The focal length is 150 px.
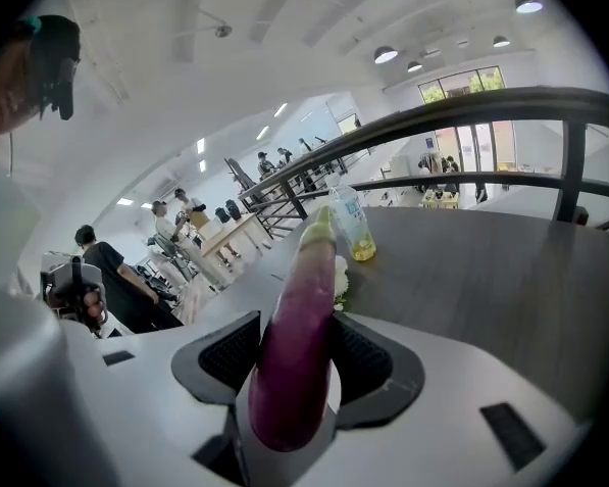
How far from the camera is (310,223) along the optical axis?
2.368 feet

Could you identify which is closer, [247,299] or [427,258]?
[427,258]

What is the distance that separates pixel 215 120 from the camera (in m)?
1.952

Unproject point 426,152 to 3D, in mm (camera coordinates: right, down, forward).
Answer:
(5164, -3729, 4947)

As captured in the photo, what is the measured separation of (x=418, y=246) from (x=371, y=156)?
192.73 inches

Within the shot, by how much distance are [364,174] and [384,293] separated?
436.6 centimetres

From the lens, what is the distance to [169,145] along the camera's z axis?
1.634 meters

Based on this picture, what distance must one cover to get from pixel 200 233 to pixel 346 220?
8.564ft

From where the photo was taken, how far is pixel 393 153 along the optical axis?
448.9 centimetres

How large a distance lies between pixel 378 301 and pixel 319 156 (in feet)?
2.249

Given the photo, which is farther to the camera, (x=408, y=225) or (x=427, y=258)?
(x=408, y=225)

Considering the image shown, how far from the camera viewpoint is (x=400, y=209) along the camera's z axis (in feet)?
1.478

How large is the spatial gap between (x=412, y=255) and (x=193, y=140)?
3019 millimetres

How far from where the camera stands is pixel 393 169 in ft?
20.432

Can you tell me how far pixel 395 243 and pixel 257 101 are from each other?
11.595ft

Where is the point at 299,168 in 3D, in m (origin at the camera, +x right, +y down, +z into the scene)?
(-0.028, -0.445, 0.865)

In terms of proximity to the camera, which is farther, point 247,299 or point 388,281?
point 247,299

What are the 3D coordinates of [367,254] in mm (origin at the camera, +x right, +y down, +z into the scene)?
(153, 27, 360)

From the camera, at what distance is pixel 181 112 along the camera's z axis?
1.570 m

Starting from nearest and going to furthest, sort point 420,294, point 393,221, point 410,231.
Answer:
1. point 420,294
2. point 410,231
3. point 393,221

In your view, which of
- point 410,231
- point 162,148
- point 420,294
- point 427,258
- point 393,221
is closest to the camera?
point 420,294

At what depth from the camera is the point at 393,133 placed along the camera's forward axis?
1.314 ft

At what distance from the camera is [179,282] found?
3821 millimetres
